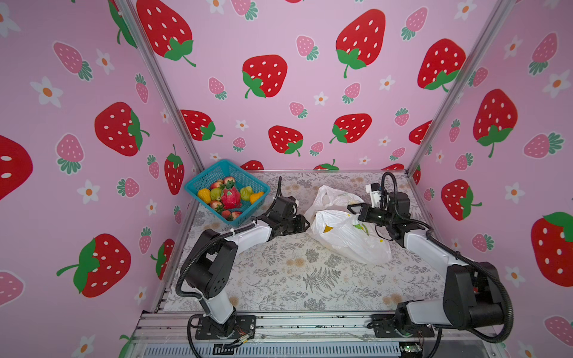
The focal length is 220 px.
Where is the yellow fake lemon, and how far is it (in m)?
(204, 194), 1.067 m
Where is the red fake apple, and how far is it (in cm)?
(215, 185), 111.0 cm
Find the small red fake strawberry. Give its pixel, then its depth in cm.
(218, 205), 102.4 cm
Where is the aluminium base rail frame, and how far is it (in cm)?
(356, 334), 74.5 cm
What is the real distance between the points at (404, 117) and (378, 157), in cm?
24.7
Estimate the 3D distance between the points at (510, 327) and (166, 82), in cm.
122.8
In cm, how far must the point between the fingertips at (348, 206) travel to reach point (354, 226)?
9.4
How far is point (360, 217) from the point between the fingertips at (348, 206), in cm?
9.7
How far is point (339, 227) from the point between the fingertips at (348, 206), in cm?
12.4
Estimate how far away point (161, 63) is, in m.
0.836
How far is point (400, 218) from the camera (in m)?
0.695
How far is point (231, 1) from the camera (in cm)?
71.1
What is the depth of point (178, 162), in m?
1.033
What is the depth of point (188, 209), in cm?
113.0
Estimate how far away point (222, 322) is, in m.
0.629
